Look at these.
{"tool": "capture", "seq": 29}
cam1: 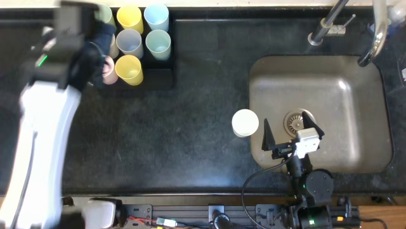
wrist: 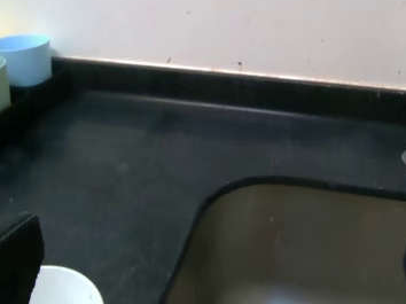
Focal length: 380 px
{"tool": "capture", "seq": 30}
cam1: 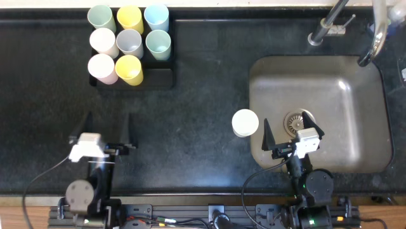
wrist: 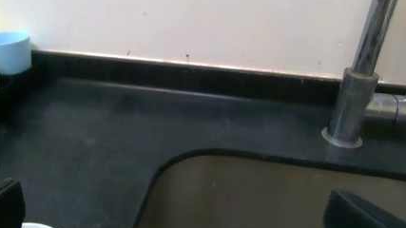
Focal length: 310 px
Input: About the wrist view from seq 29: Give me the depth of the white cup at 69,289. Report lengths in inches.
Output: 6.9
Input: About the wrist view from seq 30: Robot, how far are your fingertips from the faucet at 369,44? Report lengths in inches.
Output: 12.8
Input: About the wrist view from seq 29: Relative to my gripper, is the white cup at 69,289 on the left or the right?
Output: left
